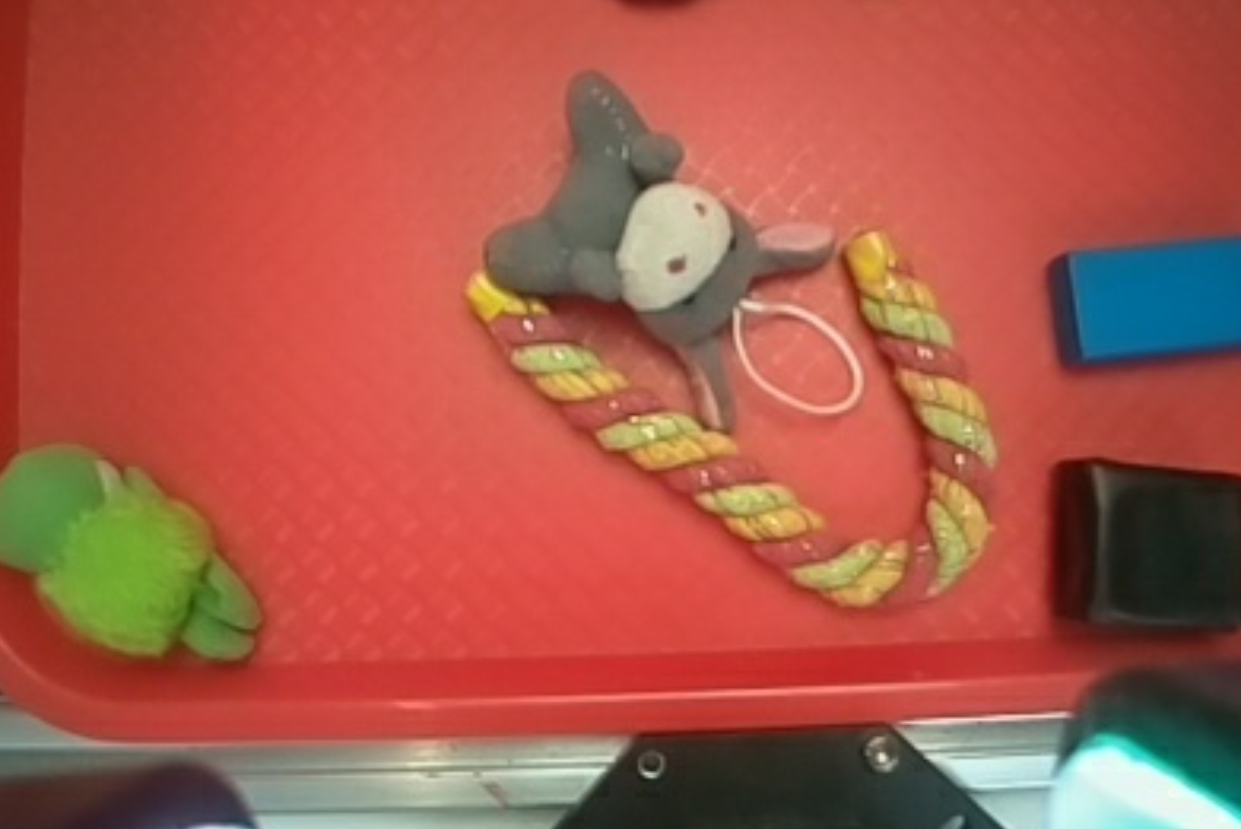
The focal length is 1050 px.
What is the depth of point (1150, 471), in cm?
29.6
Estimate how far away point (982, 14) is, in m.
0.325
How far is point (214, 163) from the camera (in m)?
0.313
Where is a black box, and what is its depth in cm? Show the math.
Position in the image: (1150, 547)
Endpoints: (1152, 468), (1152, 627)
Span in pixels = 627 - 468 = 159 px
True span ~ 4.5 cm
Distance from the camera = focal length * true span / span in pixels = 1050 * 4.5 / 159 = 29.7 cm
